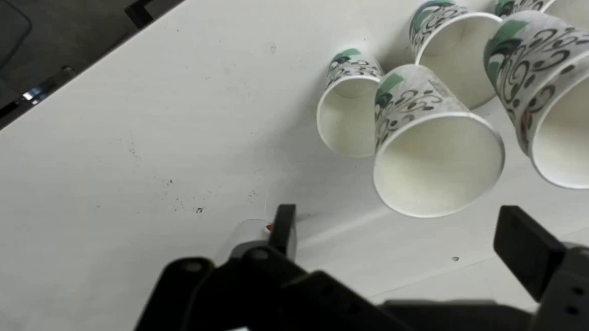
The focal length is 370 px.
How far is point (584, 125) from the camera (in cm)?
24.0
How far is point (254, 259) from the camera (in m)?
0.114
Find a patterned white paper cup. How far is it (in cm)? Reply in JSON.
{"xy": [355, 74], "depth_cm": 33.5}
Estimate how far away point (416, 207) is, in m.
0.277
